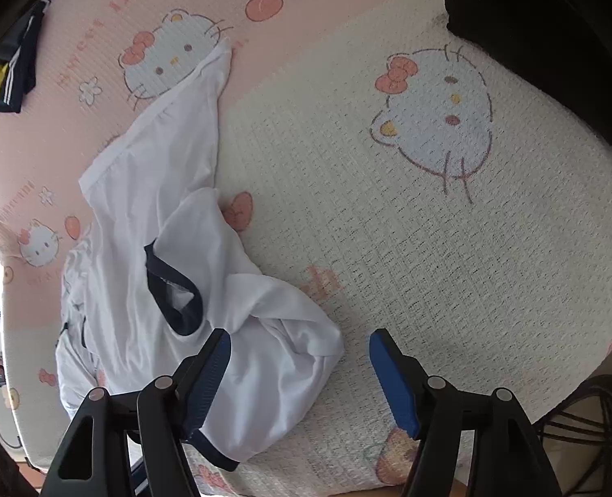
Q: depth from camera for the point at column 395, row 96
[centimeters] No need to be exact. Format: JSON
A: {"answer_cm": 14}
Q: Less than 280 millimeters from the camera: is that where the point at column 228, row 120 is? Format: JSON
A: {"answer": true}
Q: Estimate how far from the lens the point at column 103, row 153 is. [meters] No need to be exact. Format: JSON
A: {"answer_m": 0.33}
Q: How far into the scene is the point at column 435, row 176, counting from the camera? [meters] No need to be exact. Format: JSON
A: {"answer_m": 0.12}
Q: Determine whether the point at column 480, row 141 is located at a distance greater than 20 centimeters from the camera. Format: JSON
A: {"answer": false}
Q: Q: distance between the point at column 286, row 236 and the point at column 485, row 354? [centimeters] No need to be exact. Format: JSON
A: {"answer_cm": 13}
